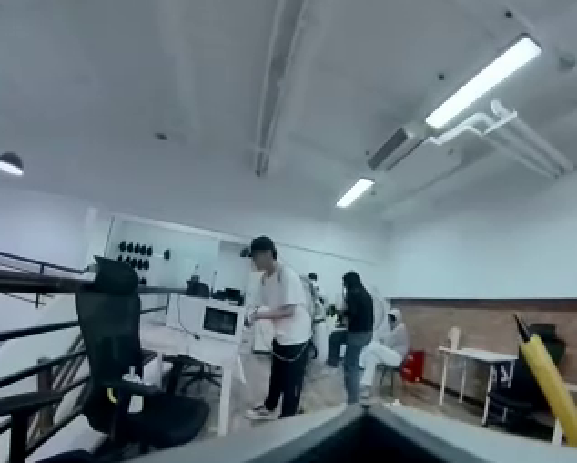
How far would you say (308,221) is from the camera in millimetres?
5370

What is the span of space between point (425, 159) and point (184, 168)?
4.086 m

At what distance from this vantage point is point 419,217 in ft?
14.740

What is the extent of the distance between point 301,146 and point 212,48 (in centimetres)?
193.5

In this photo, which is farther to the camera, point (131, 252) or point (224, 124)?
point (131, 252)

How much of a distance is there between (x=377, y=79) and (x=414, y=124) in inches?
26.90

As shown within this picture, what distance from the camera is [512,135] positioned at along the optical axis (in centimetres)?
186.6

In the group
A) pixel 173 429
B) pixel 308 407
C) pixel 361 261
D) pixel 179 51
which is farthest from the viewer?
pixel 361 261

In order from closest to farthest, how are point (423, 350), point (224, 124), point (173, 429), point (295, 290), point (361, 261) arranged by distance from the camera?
point (173, 429) → point (295, 290) → point (423, 350) → point (224, 124) → point (361, 261)

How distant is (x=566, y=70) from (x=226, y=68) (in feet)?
10.762

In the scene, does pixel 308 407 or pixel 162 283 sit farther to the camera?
pixel 162 283

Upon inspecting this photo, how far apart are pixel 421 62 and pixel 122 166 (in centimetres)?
484.5

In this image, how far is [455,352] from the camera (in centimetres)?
243.7

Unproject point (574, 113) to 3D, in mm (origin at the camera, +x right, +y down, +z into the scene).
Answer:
(2623, -1303, 1689)

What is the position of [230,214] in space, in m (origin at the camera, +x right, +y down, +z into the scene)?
(-1.078, -0.325, 5.274)

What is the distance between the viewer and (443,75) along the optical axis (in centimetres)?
226.0

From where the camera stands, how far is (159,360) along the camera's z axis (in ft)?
8.448

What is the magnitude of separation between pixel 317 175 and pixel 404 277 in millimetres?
2470

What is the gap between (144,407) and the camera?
118.9cm

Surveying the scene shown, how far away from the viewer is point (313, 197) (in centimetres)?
545.3

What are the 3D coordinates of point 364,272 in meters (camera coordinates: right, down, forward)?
(1.479, 0.797, 5.208)

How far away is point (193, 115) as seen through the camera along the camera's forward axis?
411.4 cm

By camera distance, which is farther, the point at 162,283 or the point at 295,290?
the point at 162,283
